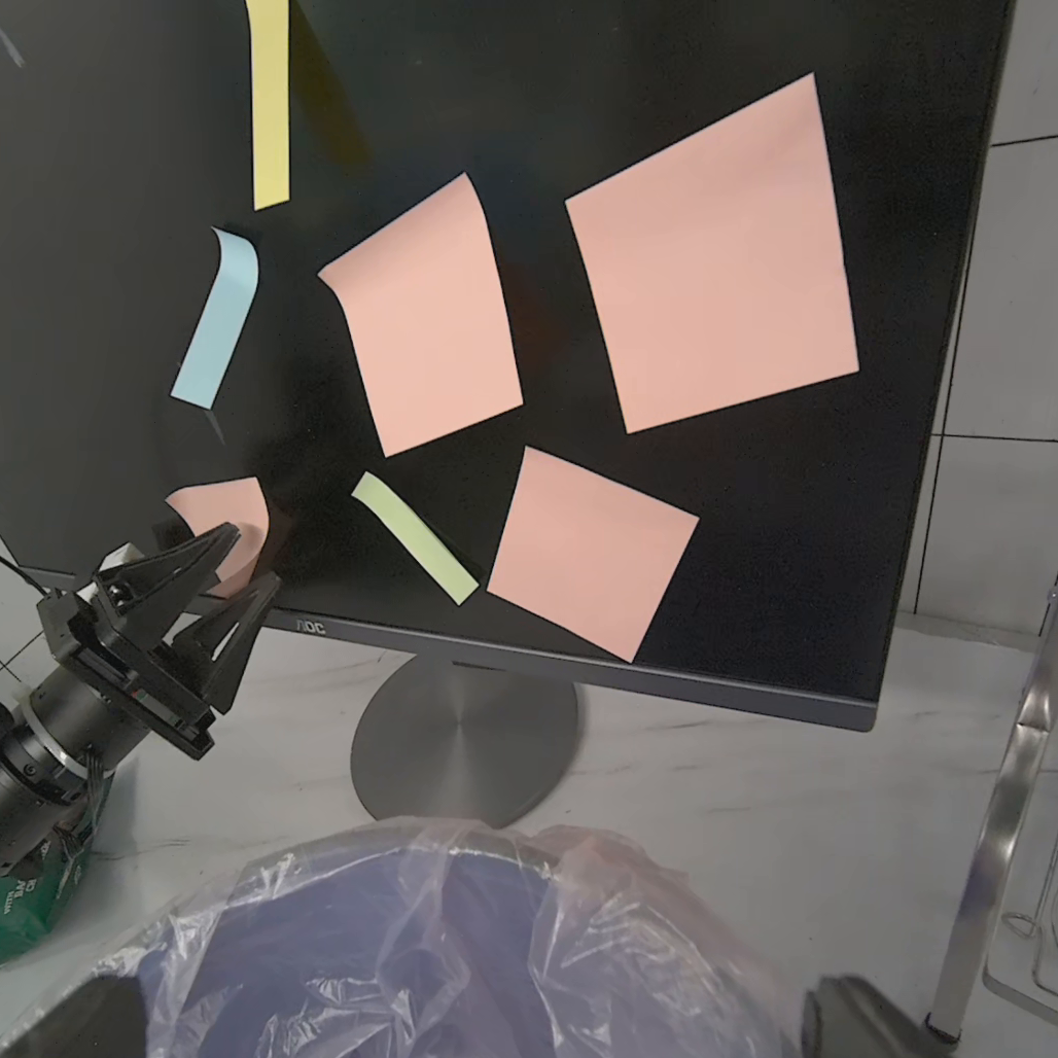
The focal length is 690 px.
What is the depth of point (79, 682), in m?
0.328
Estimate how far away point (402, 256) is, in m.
0.272
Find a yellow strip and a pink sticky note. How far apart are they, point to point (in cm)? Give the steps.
Yellow strip: at (372, 491), depth ≈ 34.9 cm
Pink sticky note: at (707, 234), depth ≈ 22.4 cm
Difference in the image plane ≈ 14.0 cm
Depth difference = 34.9 - 22.4 = 12.5 cm
Total distance = √(difference in the image plane² + depth difference²) = √(14.0² + 12.5²) = 18.8 cm
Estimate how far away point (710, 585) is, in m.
0.297
